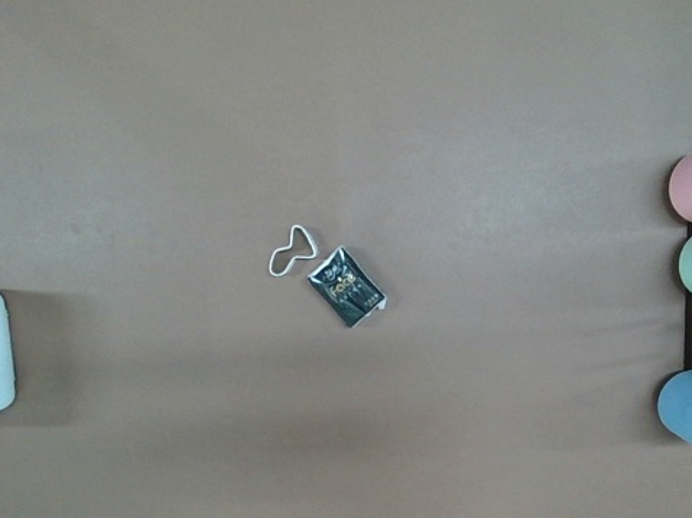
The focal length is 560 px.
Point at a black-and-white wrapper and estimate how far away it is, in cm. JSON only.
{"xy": [348, 286], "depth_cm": 61.0}
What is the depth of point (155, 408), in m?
0.66
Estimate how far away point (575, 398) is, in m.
0.64
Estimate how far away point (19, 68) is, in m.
0.61
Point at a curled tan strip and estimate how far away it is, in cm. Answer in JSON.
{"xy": [292, 251], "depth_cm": 63.0}
